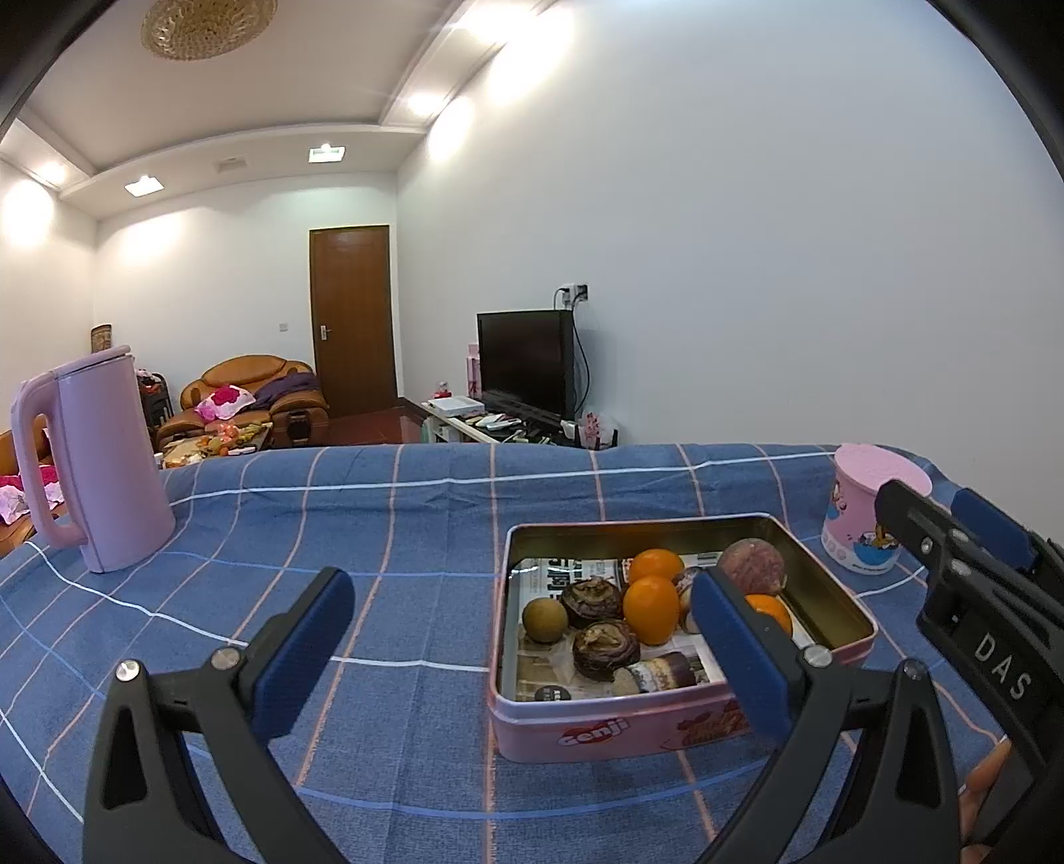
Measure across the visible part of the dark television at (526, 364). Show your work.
Real size ≈ 48.1 cm
Endpoints: (525, 311), (528, 417)
Apparent size = √((528 - 525)² + (417 - 311)²) = 106 px
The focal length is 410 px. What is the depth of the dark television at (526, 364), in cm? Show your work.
Depth = focal length × real size / apparent size = 410 × 48.1 / 106 = 186.0 cm
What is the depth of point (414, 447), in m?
0.385
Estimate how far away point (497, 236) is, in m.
2.114
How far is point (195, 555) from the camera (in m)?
0.291
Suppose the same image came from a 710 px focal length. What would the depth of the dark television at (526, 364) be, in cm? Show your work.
Depth = focal length × real size / apparent size = 710 × 48.1 / 106 = 322.2 cm
